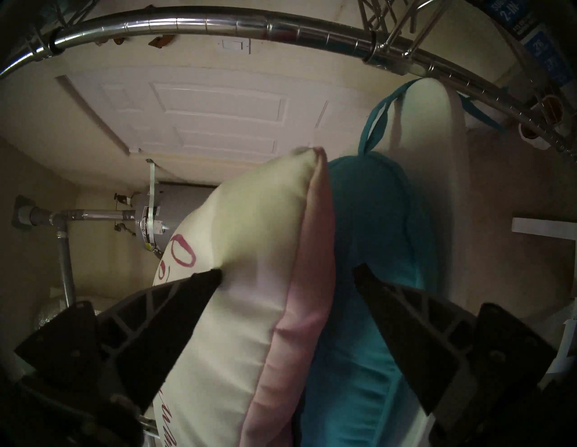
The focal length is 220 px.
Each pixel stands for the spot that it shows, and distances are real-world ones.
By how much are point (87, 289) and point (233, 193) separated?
9.685 feet

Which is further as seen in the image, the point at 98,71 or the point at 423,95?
the point at 98,71

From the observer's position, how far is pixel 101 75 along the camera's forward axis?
2.502 ft

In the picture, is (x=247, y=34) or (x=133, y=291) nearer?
(x=247, y=34)

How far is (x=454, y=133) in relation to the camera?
6.18 inches

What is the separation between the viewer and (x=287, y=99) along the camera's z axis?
37.69 inches

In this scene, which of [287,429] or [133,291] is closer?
[287,429]

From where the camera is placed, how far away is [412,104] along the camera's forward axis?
0.202m

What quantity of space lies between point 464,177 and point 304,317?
0.161 meters

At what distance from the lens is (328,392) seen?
0.139 meters

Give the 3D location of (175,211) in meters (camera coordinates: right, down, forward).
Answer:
(-0.911, -0.048, 1.756)

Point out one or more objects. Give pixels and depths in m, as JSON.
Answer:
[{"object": "chrome shelf", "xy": [218, 23], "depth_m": 0.157}, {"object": "white flamingo cushion", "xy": [249, 280], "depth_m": 0.094}, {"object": "teal cushion", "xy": [368, 250], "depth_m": 0.140}]

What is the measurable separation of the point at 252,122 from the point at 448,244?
1168 millimetres

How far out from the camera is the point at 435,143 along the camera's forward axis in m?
0.172

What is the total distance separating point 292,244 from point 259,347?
0.051 metres

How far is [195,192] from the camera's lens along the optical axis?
1917mm

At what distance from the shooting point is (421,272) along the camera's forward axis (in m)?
0.126

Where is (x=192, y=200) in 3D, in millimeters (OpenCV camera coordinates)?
(-796, -149, 1846)
